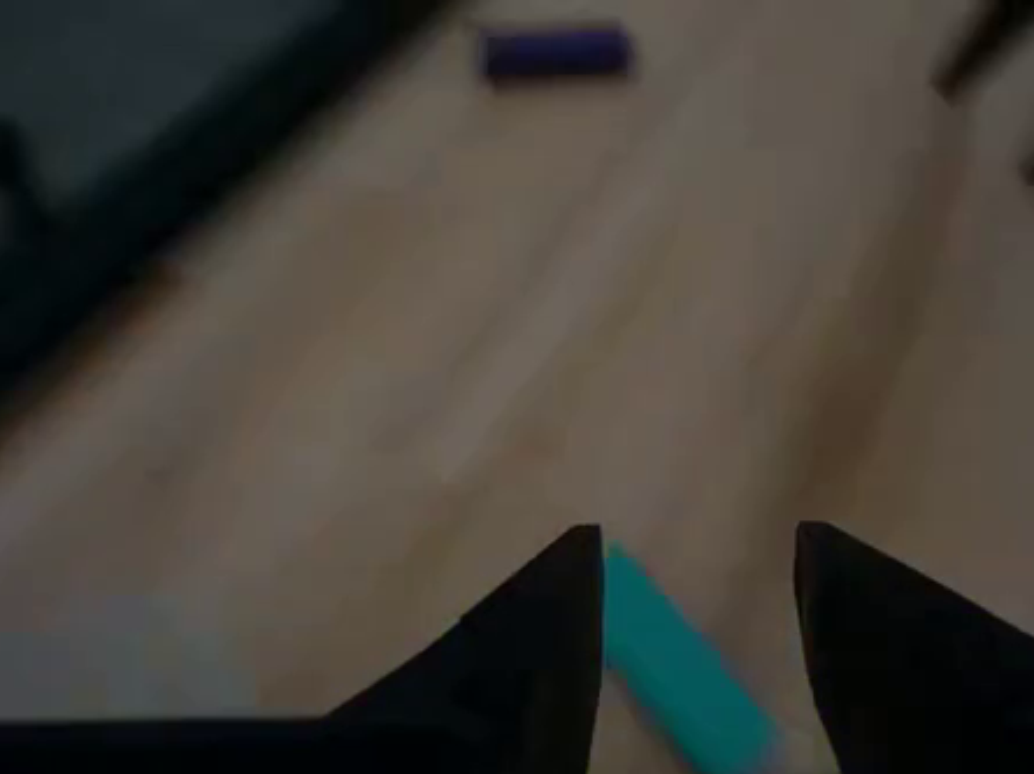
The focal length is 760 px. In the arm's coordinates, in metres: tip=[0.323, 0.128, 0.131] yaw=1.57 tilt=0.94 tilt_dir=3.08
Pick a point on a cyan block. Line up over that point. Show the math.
Cyan block: at (675, 675)
Where the gripper would land: (634, 742)
Offset right in the image ≈ 0.010 m
Offset up in the image ≈ 0.015 m
Image right, in the arm's axes = (cos(yaw), sin(yaw)) = (cos(1.57), sin(1.57)) = (0.001, 1.000)
Image up, in the arm's axes = (-sin(yaw), cos(yaw)) = (-1.000, 0.001)
Move = offset right × image right + offset up × image up = 0.010 × (0.001, 1.000) + 0.015 × (-1.000, 0.001) = (-0.015, 0.010) m
Goal = tip + move = (0.323, 0.128) + (-0.015, 0.010) = (0.308, 0.138) m
Distance to move = √((-0.015)² + 0.010²) = 0.018 m
Lined up to begin with (within 0.02 m)? 0.018 < 0.02, so yes
